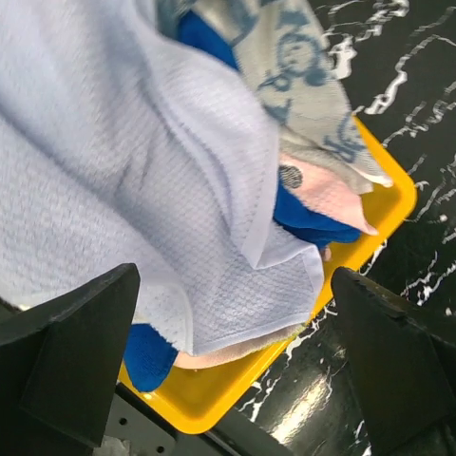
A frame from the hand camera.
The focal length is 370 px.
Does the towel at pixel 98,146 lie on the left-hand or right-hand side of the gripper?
left
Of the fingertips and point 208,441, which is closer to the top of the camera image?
the fingertips
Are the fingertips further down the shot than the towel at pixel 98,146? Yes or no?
yes
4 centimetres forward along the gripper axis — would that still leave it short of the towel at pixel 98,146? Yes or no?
yes
